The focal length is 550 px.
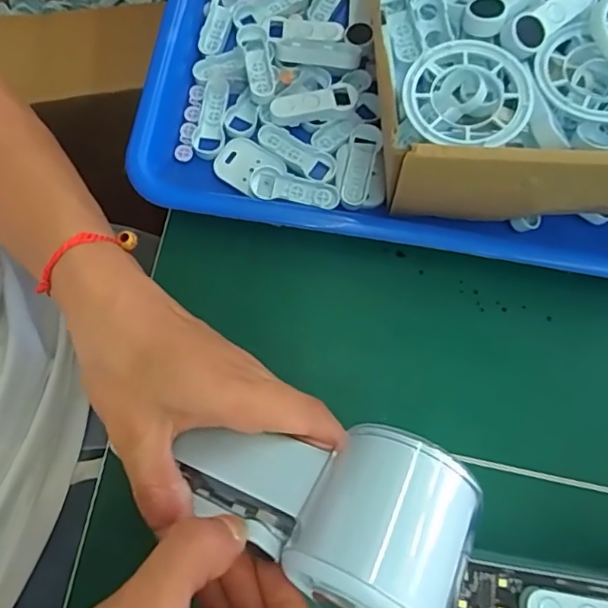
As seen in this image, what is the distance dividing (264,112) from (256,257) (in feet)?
0.286

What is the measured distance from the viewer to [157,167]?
11.77 inches

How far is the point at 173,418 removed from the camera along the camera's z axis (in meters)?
0.223

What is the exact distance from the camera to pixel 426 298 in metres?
0.315

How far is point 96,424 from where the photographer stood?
1.141ft

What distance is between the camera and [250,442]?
0.235 m

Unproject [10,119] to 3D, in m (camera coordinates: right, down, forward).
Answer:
(-0.148, -0.093, 0.263)

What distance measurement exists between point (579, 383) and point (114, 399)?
0.777 feet

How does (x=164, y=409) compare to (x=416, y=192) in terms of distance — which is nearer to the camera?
(x=164, y=409)

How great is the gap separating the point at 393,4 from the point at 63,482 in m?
0.332

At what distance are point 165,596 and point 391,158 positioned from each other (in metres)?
0.200

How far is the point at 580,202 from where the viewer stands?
0.900 ft

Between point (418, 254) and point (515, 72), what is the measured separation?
10.3 cm

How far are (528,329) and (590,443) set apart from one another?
2.48 inches

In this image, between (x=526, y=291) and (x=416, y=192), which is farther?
(x=526, y=291)

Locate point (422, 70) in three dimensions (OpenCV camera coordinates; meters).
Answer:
(0.056, -0.112, 0.264)

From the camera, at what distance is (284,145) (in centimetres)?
32.0

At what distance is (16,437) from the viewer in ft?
1.033

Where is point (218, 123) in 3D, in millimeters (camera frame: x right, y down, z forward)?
(-51, -107, 319)

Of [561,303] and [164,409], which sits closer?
[164,409]

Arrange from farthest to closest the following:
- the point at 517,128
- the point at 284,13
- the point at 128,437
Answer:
1. the point at 284,13
2. the point at 517,128
3. the point at 128,437

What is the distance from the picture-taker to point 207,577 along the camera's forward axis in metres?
0.197

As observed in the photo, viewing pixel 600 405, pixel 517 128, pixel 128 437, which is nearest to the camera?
pixel 128 437
